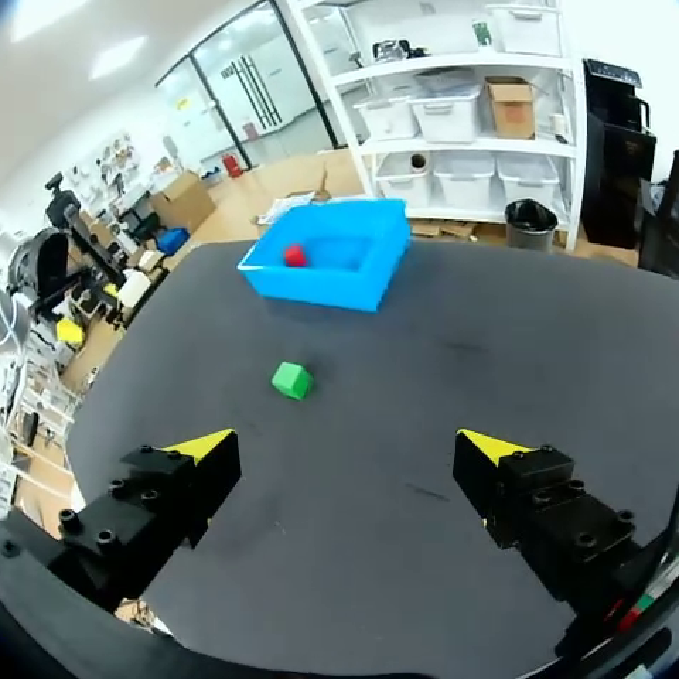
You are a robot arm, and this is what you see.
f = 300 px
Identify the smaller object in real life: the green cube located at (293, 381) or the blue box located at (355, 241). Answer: green cube
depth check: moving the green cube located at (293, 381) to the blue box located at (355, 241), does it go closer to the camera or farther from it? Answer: farther
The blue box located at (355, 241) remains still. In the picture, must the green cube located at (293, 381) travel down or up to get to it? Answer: up
